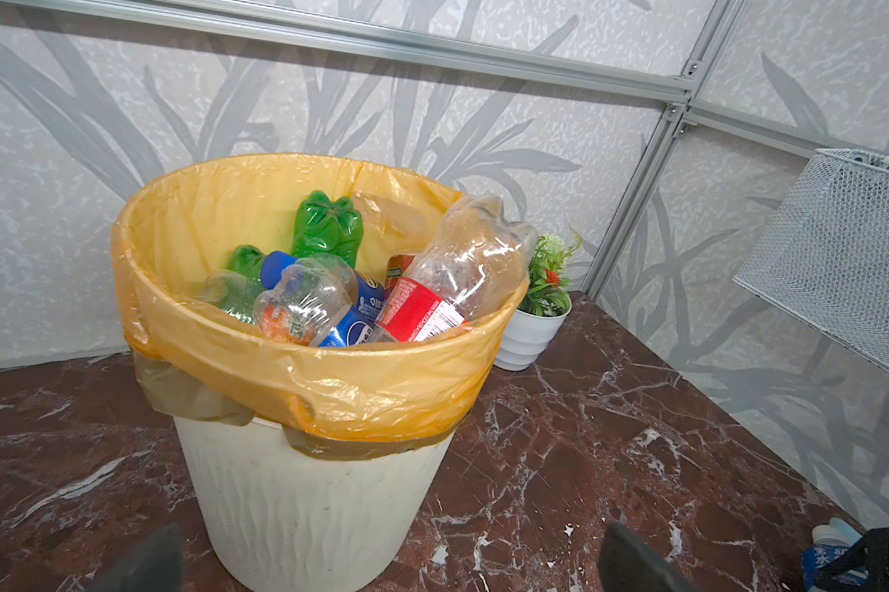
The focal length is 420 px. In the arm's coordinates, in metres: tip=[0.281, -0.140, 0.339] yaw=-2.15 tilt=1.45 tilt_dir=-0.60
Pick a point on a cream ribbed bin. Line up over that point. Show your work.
Cream ribbed bin: at (311, 510)
Where the gripper would land: below the image
Offset right in the image: about -0.019 m
Offset up in the image: about 0.112 m
Image right, in the arm's axes = (cos(yaw), sin(yaw)) = (cos(-2.15), sin(-2.15)) = (-0.547, -0.837)
Image up, in the arm's axes = (-sin(yaw), cos(yaw)) = (0.837, -0.547)
Move = offset right * image right + offset up * image up = -0.019 * (-0.547, -0.837) + 0.112 * (0.837, -0.547) = (0.104, -0.045) m
Target = tip + move = (0.281, -0.140) + (0.104, -0.045) = (0.385, -0.185) m
Length of the move = sqrt(0.104^2 + (-0.045)^2) = 0.113 m
Lined up already (within 0.02 m)? 0.113 >= 0.02, so no
